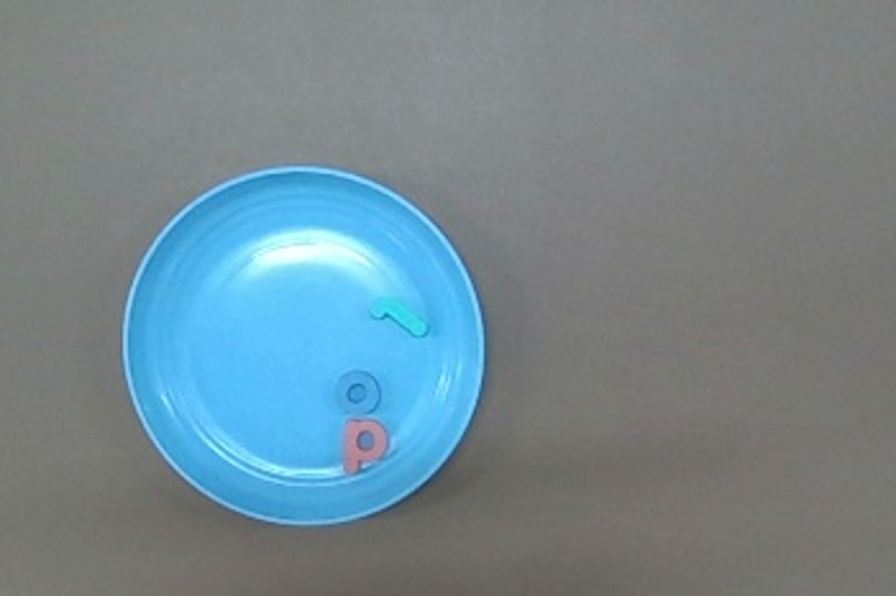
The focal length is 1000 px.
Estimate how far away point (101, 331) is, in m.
0.564
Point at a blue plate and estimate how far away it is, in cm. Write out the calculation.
Position in the image: (303, 326)
Edge pixels: (124, 345), (482, 345)
Size in pixels = 482 - 124 = 358 px
True size ≈ 19.7 cm
Depth = focal length × true size / size in pixels = 1000 × 19.7 / 358 = 55.0 cm
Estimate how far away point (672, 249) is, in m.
0.564
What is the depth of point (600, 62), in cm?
54.5
